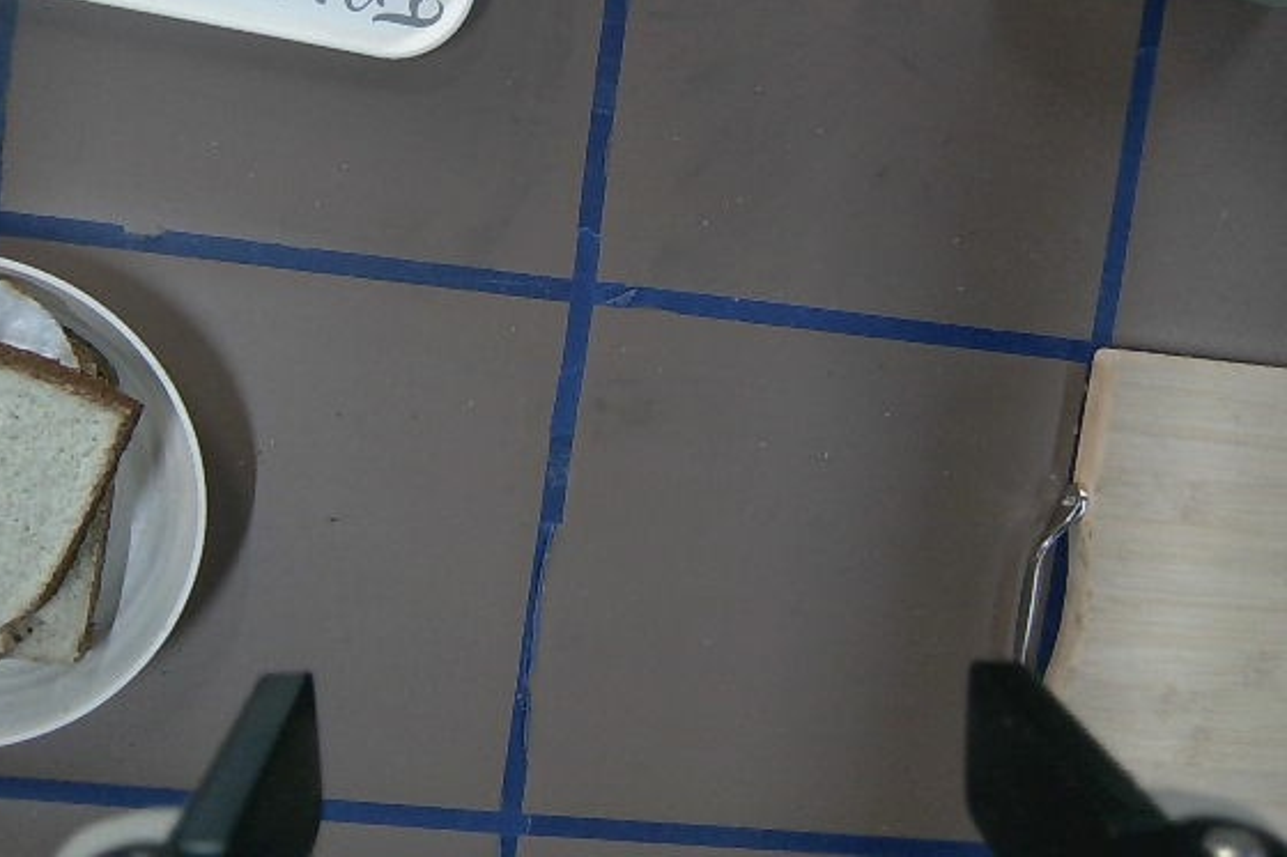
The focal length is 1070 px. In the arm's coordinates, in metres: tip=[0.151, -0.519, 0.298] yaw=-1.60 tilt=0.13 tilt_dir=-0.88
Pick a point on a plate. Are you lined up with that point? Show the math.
Plate: at (8, 701)
Where the gripper would land: (518, 426)
Offset right in the picture ≈ -0.212 m
Offset up in the picture ≈ -0.106 m
Picture right, in the arm's axes = (cos(yaw), sin(yaw)) = (cos(-1.60), sin(-1.60)) = (-0.029, -1.000)
Picture up, in the arm's axes = (-sin(yaw), cos(yaw)) = (1.000, -0.029)
Move = offset right · picture right + offset up · picture up = -0.212 · (-0.029, -1.000) + (-0.106) · (1.000, -0.029) = (-0.100, 0.215) m
Target = tip + move = (0.151, -0.519) + (-0.100, 0.215) = (0.051, -0.304) m
Length of the move = √((-0.100)² + 0.215²) = 0.237 m
Lined up (within 0.02 m)? 0.237 ≥ 0.02, so no
